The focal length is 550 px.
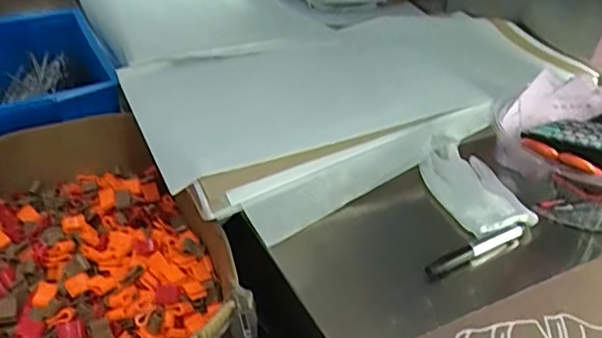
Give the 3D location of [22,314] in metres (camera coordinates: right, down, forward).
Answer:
(-0.313, 0.163, 0.623)

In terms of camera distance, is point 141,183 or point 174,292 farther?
point 141,183

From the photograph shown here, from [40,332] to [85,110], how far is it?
0.363 m

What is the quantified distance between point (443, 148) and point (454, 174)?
0.135 ft

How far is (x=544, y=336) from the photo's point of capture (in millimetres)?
496

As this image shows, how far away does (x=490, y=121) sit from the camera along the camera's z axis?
718 mm

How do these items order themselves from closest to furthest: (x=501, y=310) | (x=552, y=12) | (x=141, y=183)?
(x=501, y=310)
(x=141, y=183)
(x=552, y=12)

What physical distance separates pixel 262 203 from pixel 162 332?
0.175 metres

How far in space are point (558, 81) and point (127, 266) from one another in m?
0.623

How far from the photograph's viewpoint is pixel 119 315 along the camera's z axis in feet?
1.984

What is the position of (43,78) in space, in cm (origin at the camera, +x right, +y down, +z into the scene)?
(-50.4, -17.8, 108.6)

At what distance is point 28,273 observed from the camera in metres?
0.660

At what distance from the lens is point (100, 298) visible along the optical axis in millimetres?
621

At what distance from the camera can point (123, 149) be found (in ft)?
2.830

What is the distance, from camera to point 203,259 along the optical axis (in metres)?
0.664

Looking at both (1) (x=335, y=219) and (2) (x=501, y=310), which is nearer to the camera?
(2) (x=501, y=310)

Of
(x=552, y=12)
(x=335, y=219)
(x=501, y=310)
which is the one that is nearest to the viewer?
(x=501, y=310)

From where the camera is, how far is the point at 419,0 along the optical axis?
49.59 inches

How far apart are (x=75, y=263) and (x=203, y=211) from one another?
170 millimetres

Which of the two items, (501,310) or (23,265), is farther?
(23,265)

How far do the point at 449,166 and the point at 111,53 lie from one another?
0.668 metres

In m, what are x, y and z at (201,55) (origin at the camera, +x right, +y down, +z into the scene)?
(-0.169, -0.193, 0.941)

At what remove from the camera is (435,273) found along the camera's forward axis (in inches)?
21.93
